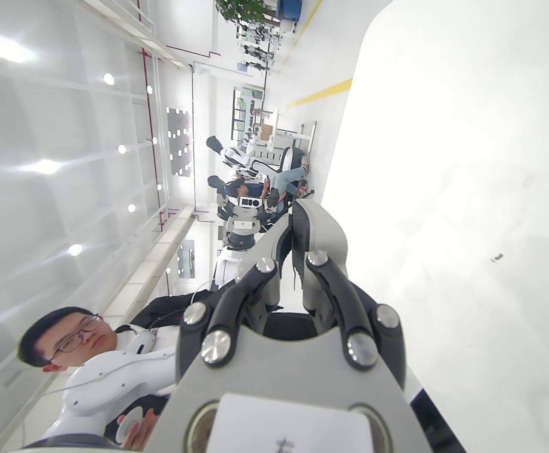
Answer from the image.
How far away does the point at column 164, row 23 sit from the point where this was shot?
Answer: I'd estimate 17.2 ft.
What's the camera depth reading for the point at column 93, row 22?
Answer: 13.5 ft from the camera.
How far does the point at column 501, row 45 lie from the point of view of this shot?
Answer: Approximately 0.7 ft.
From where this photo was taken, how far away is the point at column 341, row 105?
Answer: 6.7 ft or so.
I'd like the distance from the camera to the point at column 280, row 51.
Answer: 17.4 ft, roughly.
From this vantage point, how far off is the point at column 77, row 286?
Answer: 13.9 ft from the camera.
